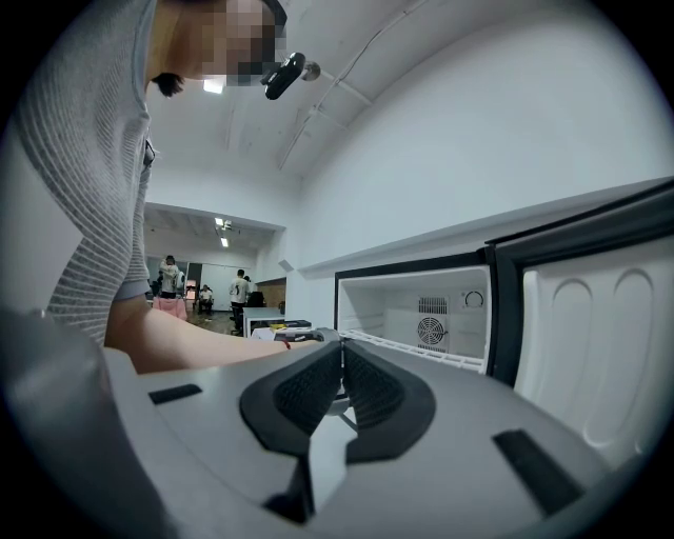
the surface at (245, 180)–the surface at (459, 290) distance: 2.71 meters
the surface at (306, 197) depth estimate: 2.28 meters
sensor-to-surface at (245, 180) distance: 1.99 meters
the surface at (344, 274) z-depth: 0.46 meters
farther from viewpoint the surface at (253, 275) vs the surface at (381, 332): the surface at (253, 275)
depth of the surface at (459, 290): 0.37 meters
the surface at (235, 134) distance to camera: 1.60 meters
